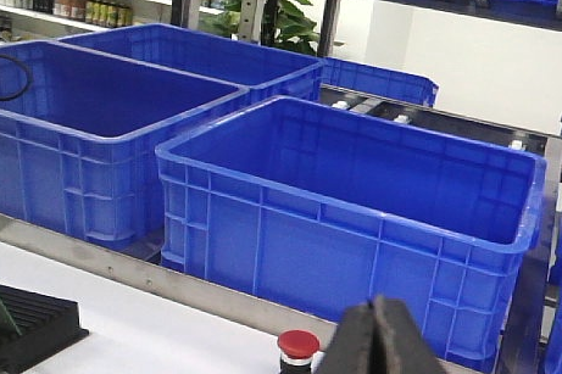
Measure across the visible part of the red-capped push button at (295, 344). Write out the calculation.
Physical span ≈ 3.7 cm
Edges: (278, 344), (320, 344)
Span in pixels = 320 - 278 = 42 px
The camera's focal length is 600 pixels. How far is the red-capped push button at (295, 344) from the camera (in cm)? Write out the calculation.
Depth = focal length · physical span / span in pixels = 600 · 3.7 / 42 = 52.9 cm
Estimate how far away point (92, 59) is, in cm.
103.0
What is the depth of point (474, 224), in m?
0.909
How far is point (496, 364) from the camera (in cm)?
64.8
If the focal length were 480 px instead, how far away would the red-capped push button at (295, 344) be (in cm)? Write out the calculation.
Depth = focal length · physical span / span in pixels = 480 · 3.7 / 42 = 42.3 cm
